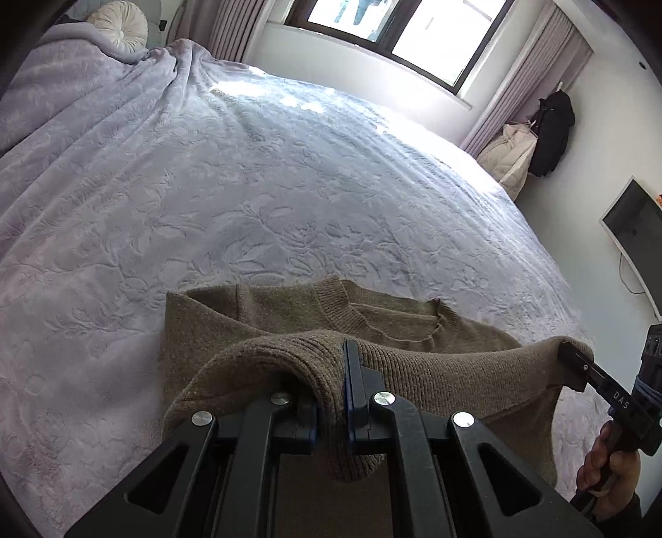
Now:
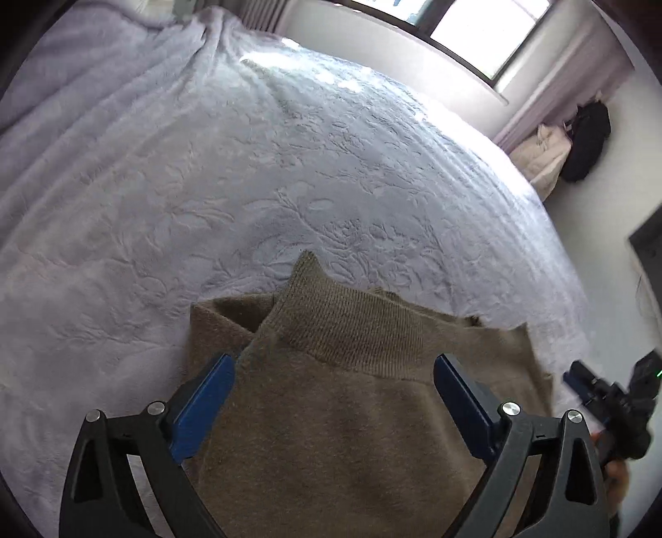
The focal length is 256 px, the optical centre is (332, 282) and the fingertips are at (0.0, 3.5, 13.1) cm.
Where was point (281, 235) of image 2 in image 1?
[245, 239]
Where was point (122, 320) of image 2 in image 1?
[110, 313]
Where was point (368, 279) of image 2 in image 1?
[325, 270]
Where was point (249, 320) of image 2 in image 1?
[215, 305]
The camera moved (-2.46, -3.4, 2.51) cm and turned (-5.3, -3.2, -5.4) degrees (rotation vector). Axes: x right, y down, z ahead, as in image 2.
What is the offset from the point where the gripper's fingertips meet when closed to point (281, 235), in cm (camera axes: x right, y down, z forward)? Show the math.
In image 1: (245, 239)
Lens distortion: too large to triangulate
Estimated depth ≈ 23.3 cm
Right of the camera ≈ -4.8 cm
Down from the camera ≈ -4.4 cm
From the fingertips = (right, down, depth) − fingertips = (-4.8, -4.4, 23.3) − (0.0, 3.5, 13.1) = (-4.8, -7.9, 10.2) cm
Between the fingers? no
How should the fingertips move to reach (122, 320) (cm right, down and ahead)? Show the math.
In image 1: (110, 313)
Lens distortion: too large to triangulate
Estimated depth ≈ 13.8 cm
Right of the camera ≈ -15.3 cm
Down from the camera ≈ 2.8 cm
From the fingertips = (right, down, depth) − fingertips = (-15.3, 2.8, 13.8) − (0.0, 3.5, 13.1) = (-15.3, -0.7, 0.7) cm
Between the fingers? no
